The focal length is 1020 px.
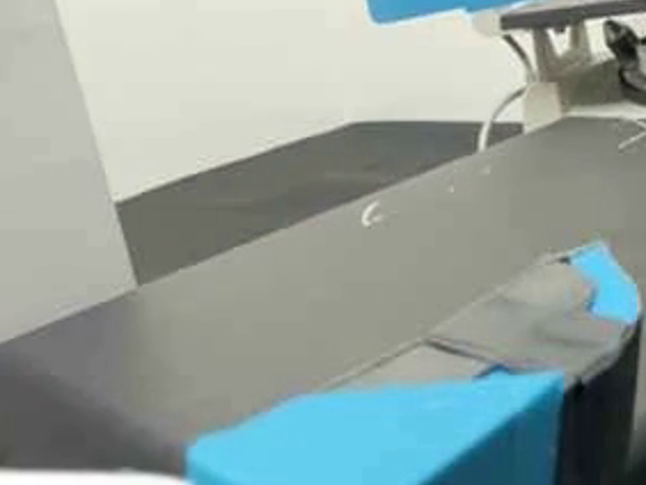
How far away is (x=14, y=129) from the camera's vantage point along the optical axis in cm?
41.4

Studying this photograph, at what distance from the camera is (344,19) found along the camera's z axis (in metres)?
1.164

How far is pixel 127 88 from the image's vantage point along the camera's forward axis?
107.3 centimetres

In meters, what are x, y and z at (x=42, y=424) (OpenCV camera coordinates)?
(-0.090, 0.058, 0.357)

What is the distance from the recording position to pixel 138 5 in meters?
1.066

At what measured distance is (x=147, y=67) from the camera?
108.3cm

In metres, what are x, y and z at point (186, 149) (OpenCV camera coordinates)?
(-0.145, -0.101, 1.124)

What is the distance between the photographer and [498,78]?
1.027 m

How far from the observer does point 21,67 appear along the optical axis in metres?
0.414

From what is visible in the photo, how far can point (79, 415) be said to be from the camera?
0.331 metres

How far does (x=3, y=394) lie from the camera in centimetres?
38.2

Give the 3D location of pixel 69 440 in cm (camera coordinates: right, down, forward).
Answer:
(-7.7, 6.0, 33.8)
